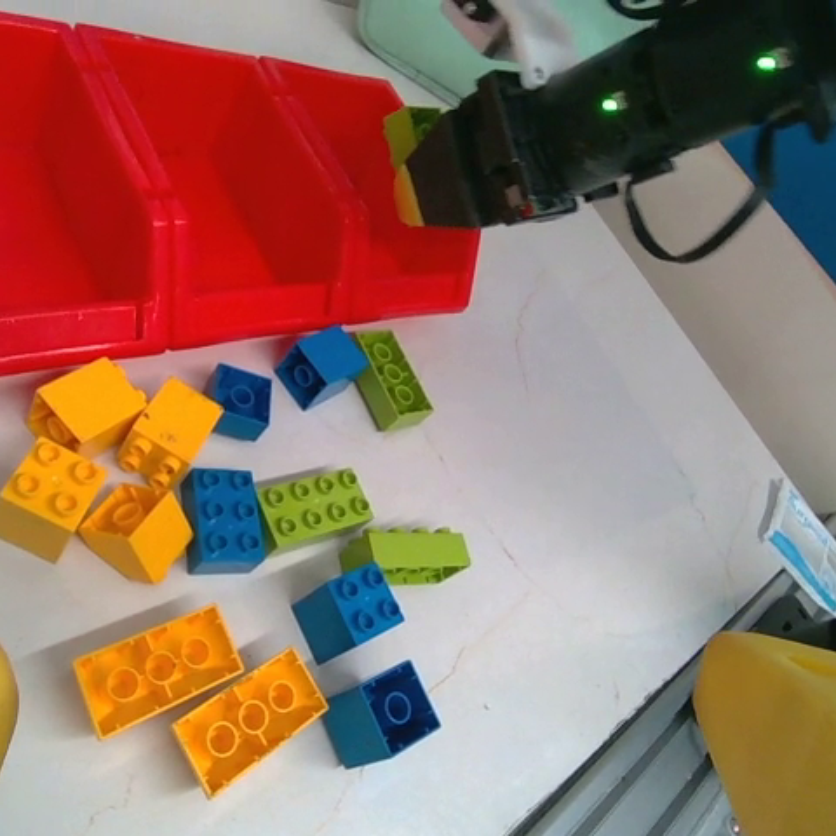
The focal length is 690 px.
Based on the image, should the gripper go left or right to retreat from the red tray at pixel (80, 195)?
right
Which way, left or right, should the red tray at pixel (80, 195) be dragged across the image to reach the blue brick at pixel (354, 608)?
right
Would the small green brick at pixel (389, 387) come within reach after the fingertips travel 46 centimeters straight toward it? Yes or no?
Yes.
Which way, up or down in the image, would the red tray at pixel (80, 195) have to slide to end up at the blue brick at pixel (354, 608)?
down
